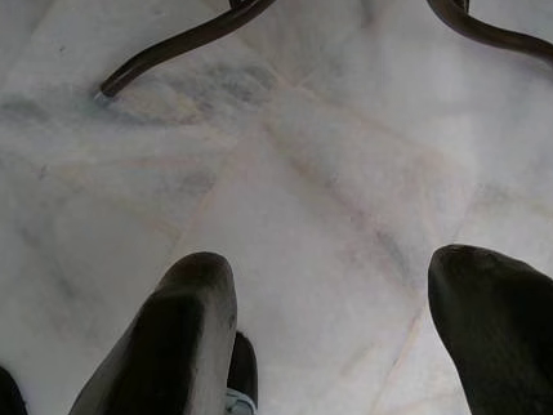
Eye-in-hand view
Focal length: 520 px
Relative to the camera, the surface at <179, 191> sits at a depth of 27 inches.
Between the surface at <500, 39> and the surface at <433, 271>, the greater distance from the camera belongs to the surface at <500, 39>.
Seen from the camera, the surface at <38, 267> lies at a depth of 26 inches.
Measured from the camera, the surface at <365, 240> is 26 inches away.
